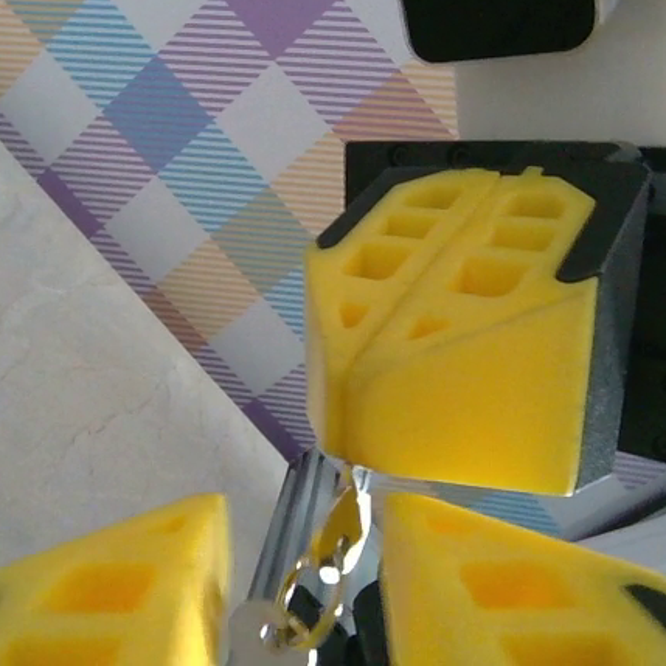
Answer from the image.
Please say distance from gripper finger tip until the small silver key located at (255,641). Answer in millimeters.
17 millimeters

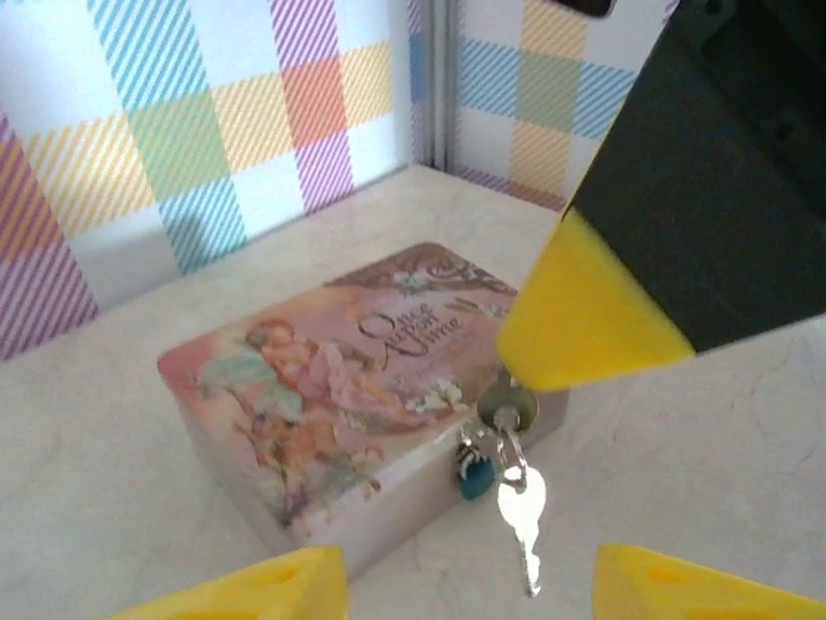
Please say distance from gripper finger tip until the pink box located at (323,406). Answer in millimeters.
273 millimeters

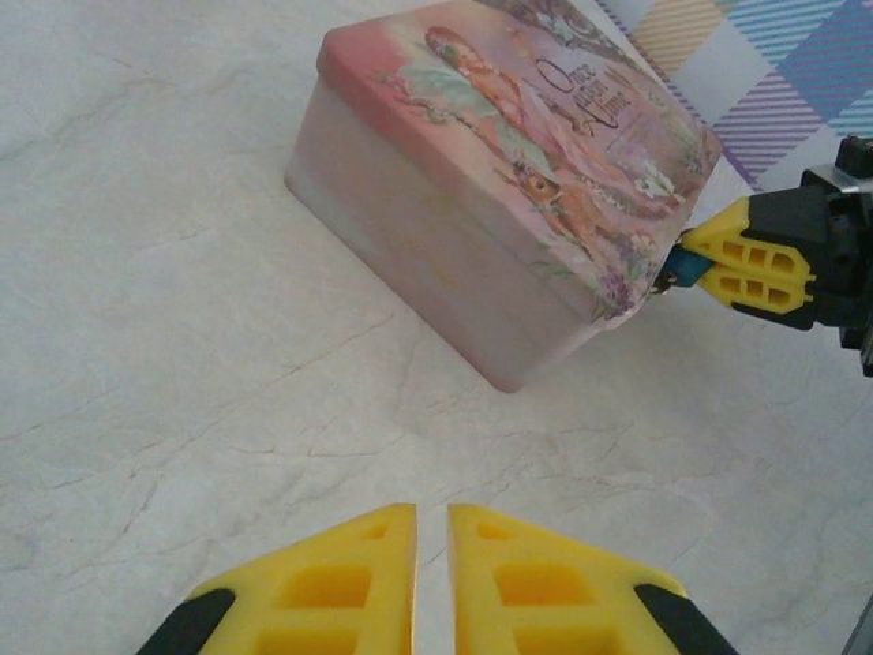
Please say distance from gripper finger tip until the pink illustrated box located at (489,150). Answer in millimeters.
184 millimeters

